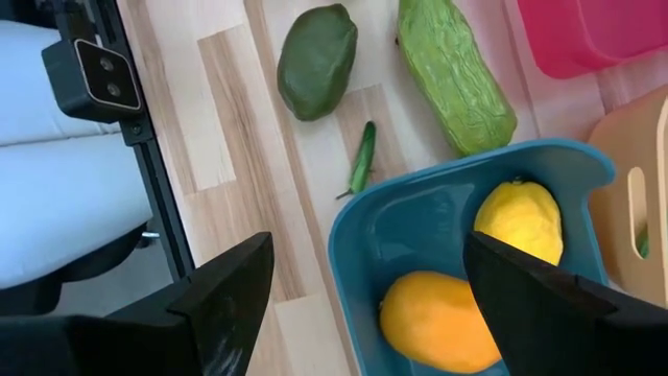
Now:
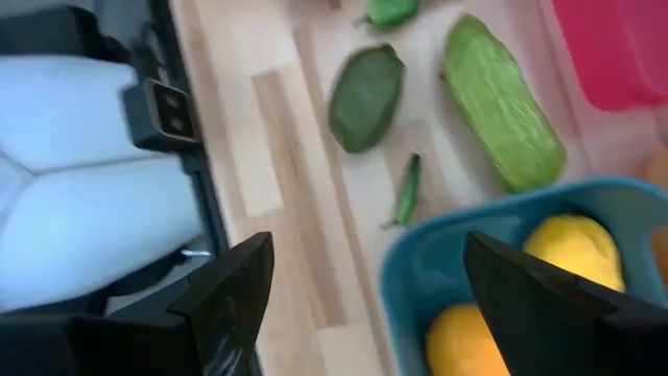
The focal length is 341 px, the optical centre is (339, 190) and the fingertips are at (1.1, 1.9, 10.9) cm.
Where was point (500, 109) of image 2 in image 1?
[452, 74]
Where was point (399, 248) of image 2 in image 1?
[348, 213]
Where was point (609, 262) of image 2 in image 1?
[552, 225]
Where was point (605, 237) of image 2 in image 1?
[550, 201]
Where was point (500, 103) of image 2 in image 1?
[452, 68]
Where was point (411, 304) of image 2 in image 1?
[367, 273]
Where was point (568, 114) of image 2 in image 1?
[520, 81]
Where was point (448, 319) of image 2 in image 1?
[402, 286]
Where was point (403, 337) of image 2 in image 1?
[354, 304]
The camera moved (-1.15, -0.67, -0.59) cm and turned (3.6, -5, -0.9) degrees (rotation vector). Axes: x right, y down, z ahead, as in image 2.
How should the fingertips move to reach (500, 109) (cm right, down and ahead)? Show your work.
In image 1: (452, 74)
Lens distortion: small
With the camera's turn undone = (452, 74) rotated by (-3.6, 5, 0.9) degrees = (485, 96)
Shift in x = 485 - 500 = -15 px
Pixels from centre = 485 - 339 = 146 px
Depth = (focal length × move right - pixels from centre × move ahead) / shift = (341 × (-1.15) - 146 × (-0.59)) / (-15) = (-392.15 - (-86.14)) / (-15) = -306.01 / (-15) = 20.4 cm
Right of the camera = (x - centre x) × depth / focal length = (500 - 339) × 20.4 / 341 = 9.6 cm
Down from the camera = (y - centre y) × depth / focal length = (109 - 190) × 20.4 / 341 = -4.8 cm
Offset = (right, down, depth) - fingertips = (9.6, -4.8, 20.4) - (1.1, 1.9, 10.9) = (8.5, -6.7, 9.5) cm
Would closing now pinch that exact spot? no
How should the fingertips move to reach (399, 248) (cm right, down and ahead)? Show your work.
In image 1: (348, 213)
Lens distortion: small
With the camera's turn undone = (348, 213) rotated by (-3.6, 5, 0.9) degrees = (378, 235)
Shift in x = 378 - 399 = -21 px
Pixels from centre = 378 - 339 = 39 px
Depth = (focal length × move right - pixels from centre × move ahead) / shift = (341 × (-1.15) - 39 × (-0.59)) / (-21) = (-392.15 - (-23.01)) / (-21) = -369.14 / (-21) = 17.6 cm
Right of the camera = (x - centre x) × depth / focal length = (399 - 339) × 17.6 / 341 = 3.1 cm
Down from the camera = (y - centre y) × depth / focal length = (248 - 190) × 17.6 / 341 = 3.0 cm
Offset = (right, down, depth) - fingertips = (3.1, 3.0, 17.6) - (1.1, 1.9, 10.9) = (2.0, 1.1, 6.7) cm
Would closing now pinch that exact spot? no
